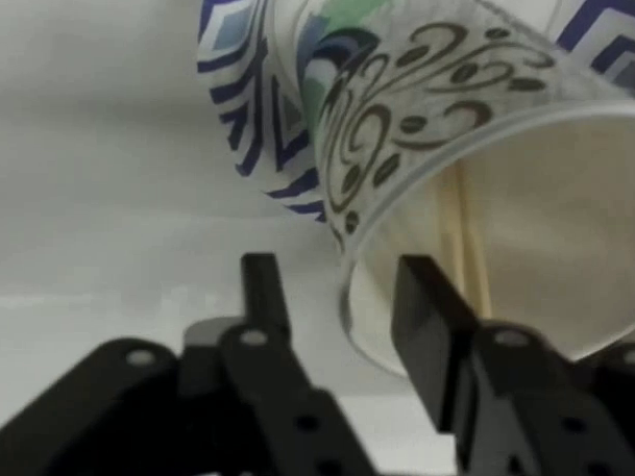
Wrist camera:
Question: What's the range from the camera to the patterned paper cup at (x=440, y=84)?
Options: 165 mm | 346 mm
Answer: 165 mm

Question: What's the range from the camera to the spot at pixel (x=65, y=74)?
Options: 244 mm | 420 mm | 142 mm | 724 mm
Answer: 244 mm

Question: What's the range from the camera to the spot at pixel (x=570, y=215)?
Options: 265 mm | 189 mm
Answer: 189 mm

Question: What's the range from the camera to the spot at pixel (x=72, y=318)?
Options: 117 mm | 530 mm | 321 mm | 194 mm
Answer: 321 mm

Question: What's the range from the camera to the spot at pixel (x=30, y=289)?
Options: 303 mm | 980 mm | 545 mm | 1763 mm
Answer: 303 mm

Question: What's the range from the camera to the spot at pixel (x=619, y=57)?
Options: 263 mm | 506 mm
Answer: 263 mm

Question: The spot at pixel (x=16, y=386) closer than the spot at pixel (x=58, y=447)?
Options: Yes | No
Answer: No

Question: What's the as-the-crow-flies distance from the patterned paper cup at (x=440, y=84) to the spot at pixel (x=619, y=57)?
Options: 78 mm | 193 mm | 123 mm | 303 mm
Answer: 123 mm

